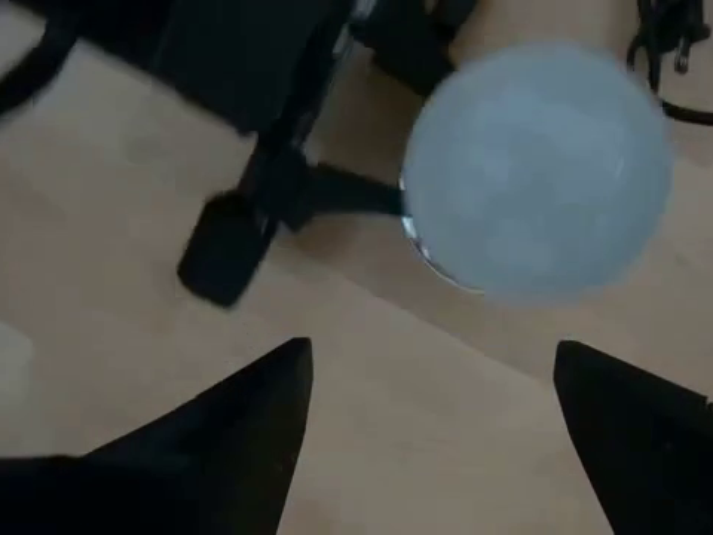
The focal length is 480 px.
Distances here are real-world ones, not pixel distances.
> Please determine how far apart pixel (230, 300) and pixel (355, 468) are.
13.9 cm
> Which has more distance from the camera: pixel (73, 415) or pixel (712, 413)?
pixel (73, 415)
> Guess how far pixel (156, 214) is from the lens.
27.9 cm
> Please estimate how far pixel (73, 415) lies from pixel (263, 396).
30.1 cm
